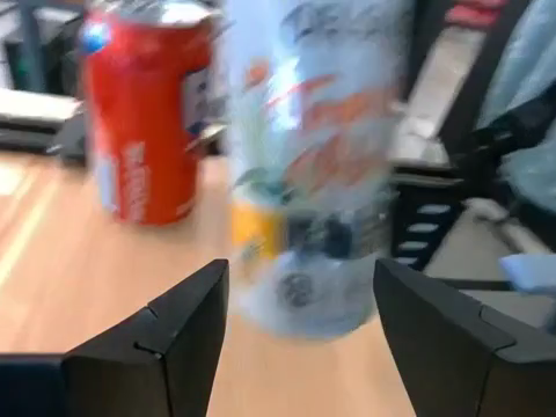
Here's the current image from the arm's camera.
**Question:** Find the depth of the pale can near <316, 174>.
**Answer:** 4.3 inches.

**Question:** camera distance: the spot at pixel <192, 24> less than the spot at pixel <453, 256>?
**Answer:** Yes.

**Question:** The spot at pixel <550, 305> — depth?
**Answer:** 71.4 inches.

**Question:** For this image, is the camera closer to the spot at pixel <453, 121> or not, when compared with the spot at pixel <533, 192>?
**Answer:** No.

